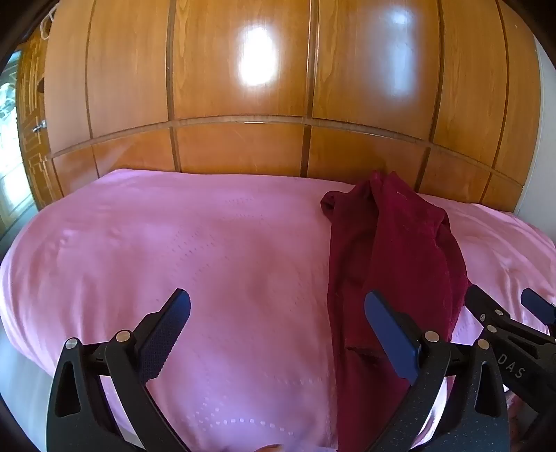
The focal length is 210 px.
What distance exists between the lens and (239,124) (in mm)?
504

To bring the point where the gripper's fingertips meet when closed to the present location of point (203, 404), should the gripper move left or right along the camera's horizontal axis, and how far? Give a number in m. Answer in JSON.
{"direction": "left", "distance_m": 0.068}

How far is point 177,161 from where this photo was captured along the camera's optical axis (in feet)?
1.846

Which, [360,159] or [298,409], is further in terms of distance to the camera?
[360,159]

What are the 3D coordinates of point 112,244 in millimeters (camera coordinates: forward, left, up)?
(300, 299, -23)

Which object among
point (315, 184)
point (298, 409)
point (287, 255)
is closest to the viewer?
point (298, 409)

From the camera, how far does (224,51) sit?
0.369 metres

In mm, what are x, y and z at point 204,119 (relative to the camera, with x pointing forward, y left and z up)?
(487, 195, 297)

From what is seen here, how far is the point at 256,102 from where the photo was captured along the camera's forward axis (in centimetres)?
46.5

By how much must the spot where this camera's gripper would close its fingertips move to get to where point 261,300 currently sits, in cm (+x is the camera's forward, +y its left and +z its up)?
(11.3, 2.0, -4.6)

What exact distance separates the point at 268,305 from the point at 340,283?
0.301 ft

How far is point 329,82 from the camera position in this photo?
0.429m

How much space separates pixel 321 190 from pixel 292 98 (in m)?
0.247

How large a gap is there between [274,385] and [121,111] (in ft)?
2.385

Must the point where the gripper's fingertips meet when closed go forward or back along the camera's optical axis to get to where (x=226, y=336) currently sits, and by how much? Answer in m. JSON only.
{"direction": "forward", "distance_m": 0.073}

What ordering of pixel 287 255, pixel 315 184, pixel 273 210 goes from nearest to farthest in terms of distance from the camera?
pixel 287 255 → pixel 273 210 → pixel 315 184

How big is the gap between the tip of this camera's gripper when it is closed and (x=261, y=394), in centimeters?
11.9

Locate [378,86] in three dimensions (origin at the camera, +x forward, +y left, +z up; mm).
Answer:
(426, -267, 386)

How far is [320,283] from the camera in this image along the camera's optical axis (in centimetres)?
26.9

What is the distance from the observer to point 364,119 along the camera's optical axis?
492mm

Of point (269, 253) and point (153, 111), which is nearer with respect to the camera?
point (269, 253)

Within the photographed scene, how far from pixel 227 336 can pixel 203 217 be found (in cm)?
23.4

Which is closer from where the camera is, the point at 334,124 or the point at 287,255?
the point at 287,255

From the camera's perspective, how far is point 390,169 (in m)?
0.586

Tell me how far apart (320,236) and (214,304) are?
0.665 feet

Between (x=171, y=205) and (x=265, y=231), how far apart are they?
21.4 cm

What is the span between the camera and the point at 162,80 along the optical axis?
1.309ft
